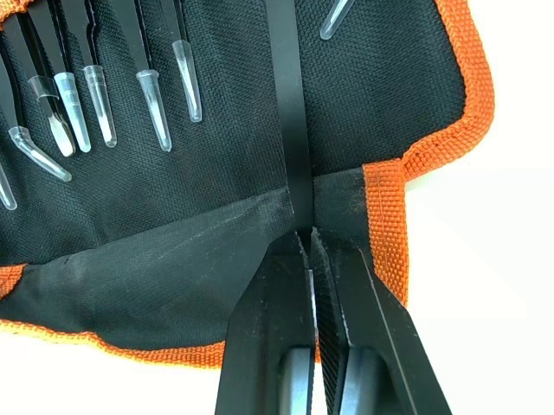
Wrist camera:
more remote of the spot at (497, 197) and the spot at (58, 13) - the spot at (58, 13)
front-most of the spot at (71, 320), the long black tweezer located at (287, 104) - the long black tweezer located at (287, 104)
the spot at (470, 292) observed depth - 9.3 cm
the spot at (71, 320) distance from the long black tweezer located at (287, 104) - 10.9 cm
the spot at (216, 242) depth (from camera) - 10.9 cm
